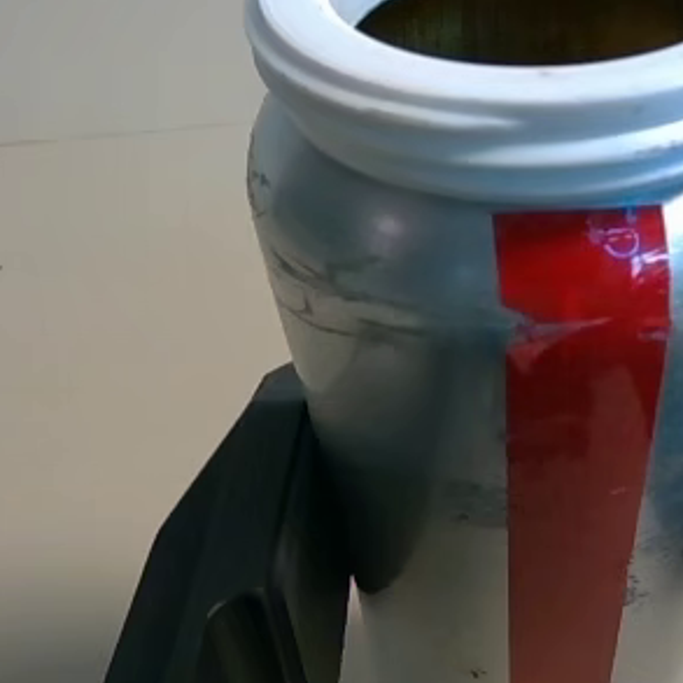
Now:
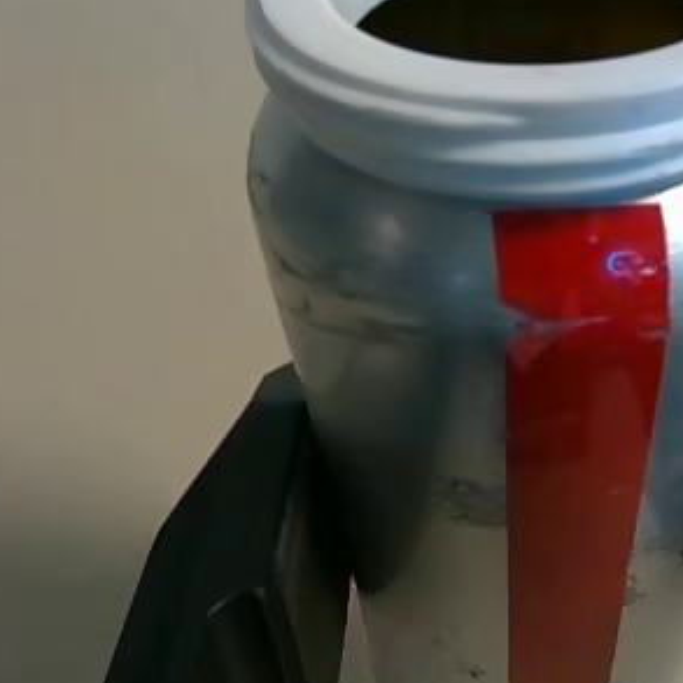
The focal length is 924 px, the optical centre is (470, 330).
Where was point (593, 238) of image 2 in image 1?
moved
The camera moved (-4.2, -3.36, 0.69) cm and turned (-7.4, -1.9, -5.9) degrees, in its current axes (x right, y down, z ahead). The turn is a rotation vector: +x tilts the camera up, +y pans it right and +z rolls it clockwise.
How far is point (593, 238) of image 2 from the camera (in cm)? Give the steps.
In image 1: it moved, so can't triangulate
Depth ≈ 6.6 cm
